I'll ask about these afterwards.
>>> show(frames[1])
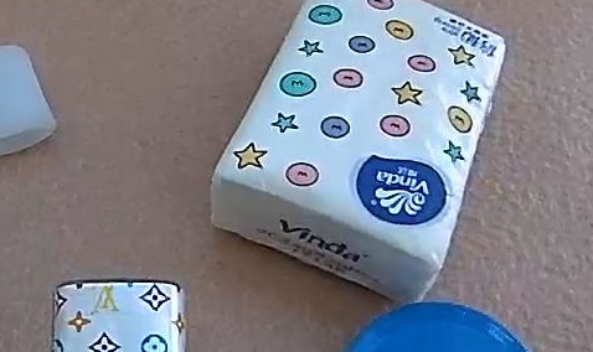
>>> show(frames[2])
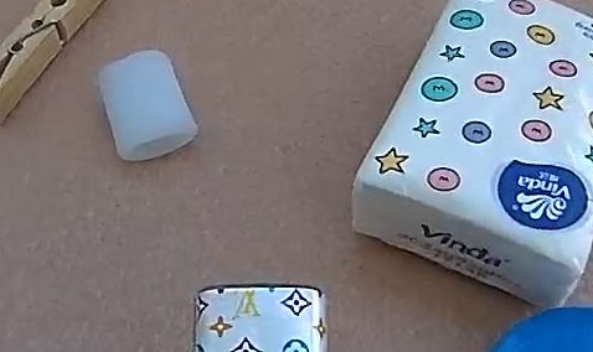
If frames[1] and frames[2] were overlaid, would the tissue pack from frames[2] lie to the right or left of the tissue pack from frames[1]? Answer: right
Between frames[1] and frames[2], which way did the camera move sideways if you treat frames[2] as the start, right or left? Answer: right
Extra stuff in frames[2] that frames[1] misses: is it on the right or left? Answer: left
